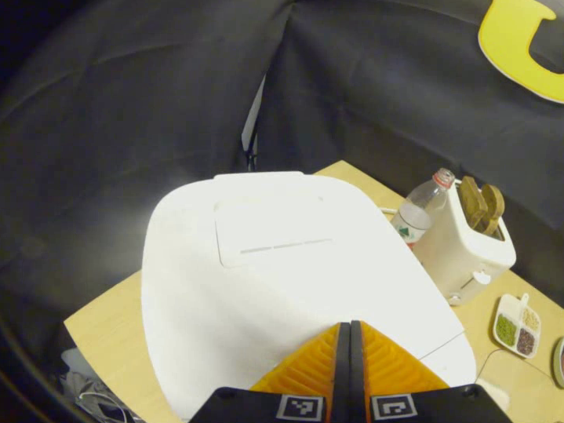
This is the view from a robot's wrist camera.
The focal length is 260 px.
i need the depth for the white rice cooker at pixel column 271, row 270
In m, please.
0.192 metres
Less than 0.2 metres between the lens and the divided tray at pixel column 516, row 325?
No
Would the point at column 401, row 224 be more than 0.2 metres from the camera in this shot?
Yes
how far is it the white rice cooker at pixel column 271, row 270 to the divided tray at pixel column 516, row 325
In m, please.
0.580 metres
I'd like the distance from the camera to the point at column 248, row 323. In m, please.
0.156 metres
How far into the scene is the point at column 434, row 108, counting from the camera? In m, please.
0.455 metres
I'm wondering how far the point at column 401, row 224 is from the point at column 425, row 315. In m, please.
0.275 metres
